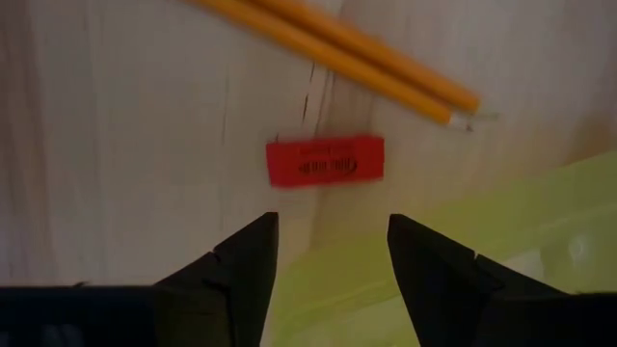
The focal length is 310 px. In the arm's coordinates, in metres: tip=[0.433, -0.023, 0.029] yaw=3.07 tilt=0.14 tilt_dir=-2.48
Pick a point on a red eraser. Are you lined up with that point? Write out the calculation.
Red eraser: at (327, 160)
Spot straight below the gripper: (322, 192)
Error right in the image ≈ 0.001 m
Error up in the image ≈ 0.018 m
Image right, in the arm's axes = (cos(yaw), sin(yaw)) = (cos(3.07), sin(3.07)) = (-0.997, 0.072)
Image up, in the arm's axes = (-sin(yaw), cos(yaw)) = (-0.072, -0.997)
Move = error right × image right + error up × image up = 0.001 × (-0.997, 0.072) + 0.018 × (-0.072, -0.997) = (-0.002, -0.018) m
Target = tip + move = (0.433, -0.023) + (-0.002, -0.018) = (0.431, -0.041) m
Distance to move = √((-0.002)² + (-0.018)²) = 0.018 m
Lined up (within 0.02 m)? 0.018 < 0.02, so yes
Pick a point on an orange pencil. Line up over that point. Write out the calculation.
Orange pencil: at (362, 62)
Spot straight below the gripper: (322, 192)
Error right in the image ≈ 0.016 m
Error up in the image ≈ 0.059 m
Image right, in the arm's axes = (cos(yaw), sin(yaw)) = (cos(3.07), sin(3.07)) = (-0.997, 0.072)
Image up, in the arm's axes = (-sin(yaw), cos(yaw)) = (-0.072, -0.997)
Move = error right × image right + error up × image up = 0.016 × (-0.997, 0.072) + 0.059 × (-0.072, -0.997) = (-0.020, -0.058) m
Target = tip + move = (0.433, -0.023) + (-0.020, -0.058) = (0.413, -0.081) m
Distance to move = √((-0.020)² + (-0.058)²) = 0.061 m
Already lined up (within 0.02 m)? 0.061 ≥ 0.02, so no
